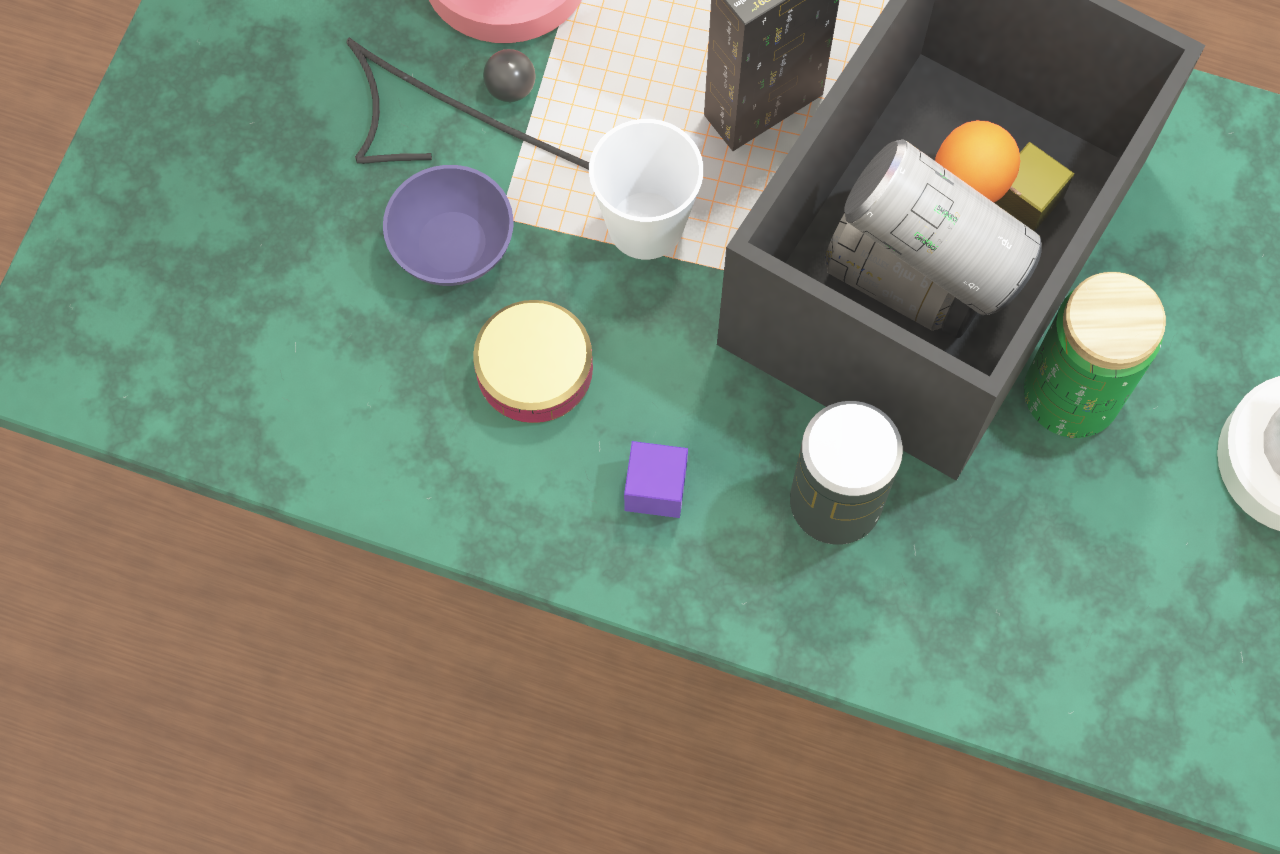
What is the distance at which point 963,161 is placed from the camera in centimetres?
139.3

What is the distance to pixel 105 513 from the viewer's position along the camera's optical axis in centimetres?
220.9

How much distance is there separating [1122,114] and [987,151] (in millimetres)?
135

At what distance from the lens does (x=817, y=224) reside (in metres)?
1.492

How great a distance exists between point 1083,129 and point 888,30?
223mm

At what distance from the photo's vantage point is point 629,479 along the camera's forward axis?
1386 mm

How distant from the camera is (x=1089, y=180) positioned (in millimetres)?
1504

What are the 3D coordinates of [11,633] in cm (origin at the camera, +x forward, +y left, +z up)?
(216.3, 68.2, -22.4)

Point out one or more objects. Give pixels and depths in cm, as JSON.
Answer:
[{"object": "can", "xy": [943, 228], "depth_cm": 130.9}, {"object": "ball", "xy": [509, 75], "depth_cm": 149.6}]

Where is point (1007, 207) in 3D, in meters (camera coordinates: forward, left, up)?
(1.481, -0.273, 0.163)

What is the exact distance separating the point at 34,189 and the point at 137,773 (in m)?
0.710

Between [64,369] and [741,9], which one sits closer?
[741,9]

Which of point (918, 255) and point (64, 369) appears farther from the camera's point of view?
point (64, 369)

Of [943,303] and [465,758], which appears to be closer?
[943,303]

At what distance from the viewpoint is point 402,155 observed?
1508 mm

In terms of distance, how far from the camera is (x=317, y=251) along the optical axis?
4.882 ft

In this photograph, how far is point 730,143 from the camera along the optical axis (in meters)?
1.508

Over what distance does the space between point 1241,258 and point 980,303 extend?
26.9 centimetres
